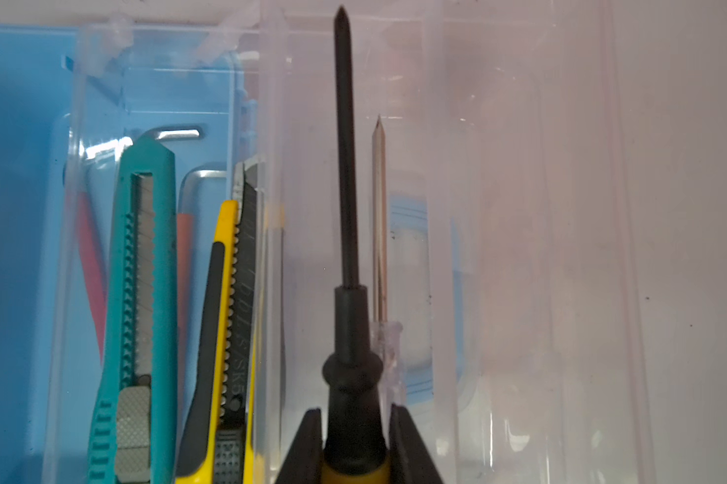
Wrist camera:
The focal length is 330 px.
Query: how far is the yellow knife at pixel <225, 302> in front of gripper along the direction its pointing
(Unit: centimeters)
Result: That'd be 5.4 cm.
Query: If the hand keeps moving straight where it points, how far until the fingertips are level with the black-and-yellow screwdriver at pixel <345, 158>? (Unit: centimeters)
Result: Around 2.7 cm forward.
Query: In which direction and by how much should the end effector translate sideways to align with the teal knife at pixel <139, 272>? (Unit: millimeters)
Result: For the teal knife at pixel <139, 272>: 93 mm left.
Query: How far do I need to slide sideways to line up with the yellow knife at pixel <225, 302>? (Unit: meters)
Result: For the yellow knife at pixel <225, 302>: 0.053 m left.
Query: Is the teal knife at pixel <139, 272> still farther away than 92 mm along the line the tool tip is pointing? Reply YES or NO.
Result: NO.
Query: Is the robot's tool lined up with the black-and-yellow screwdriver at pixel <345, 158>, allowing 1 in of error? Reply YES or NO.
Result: NO.
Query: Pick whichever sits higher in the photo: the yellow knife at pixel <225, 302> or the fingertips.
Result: The yellow knife at pixel <225, 302> is higher in the photo.
